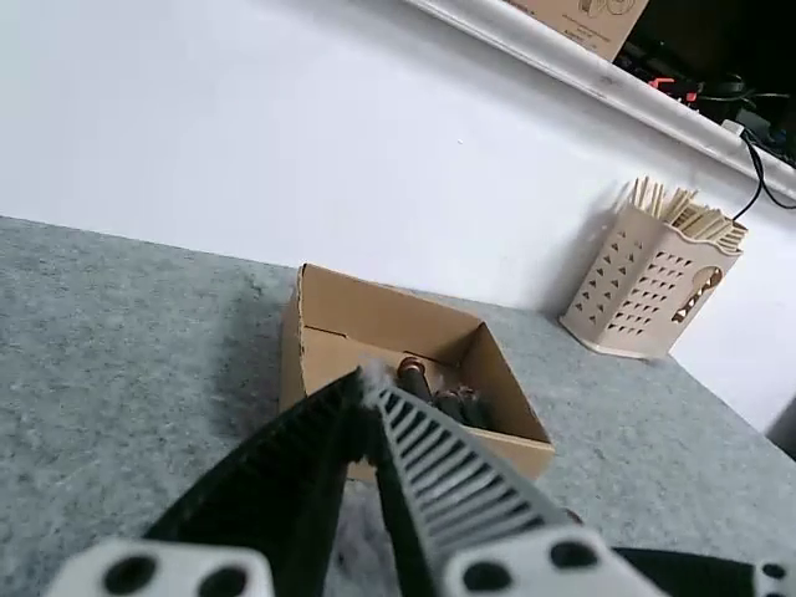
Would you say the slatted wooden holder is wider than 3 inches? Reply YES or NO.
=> YES
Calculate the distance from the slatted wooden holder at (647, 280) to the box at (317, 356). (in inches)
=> 15.2 inches
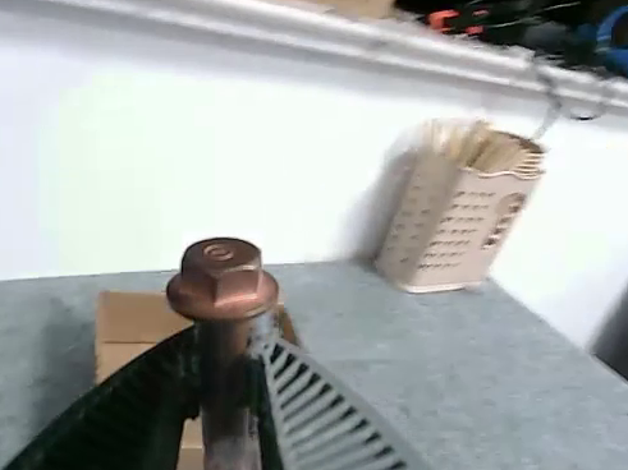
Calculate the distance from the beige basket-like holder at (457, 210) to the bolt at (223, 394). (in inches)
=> 22.5 inches
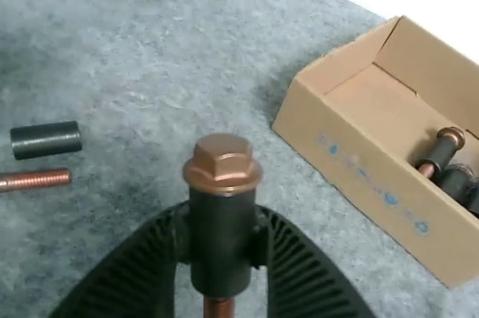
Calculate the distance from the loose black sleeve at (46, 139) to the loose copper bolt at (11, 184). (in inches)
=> 1.1 inches
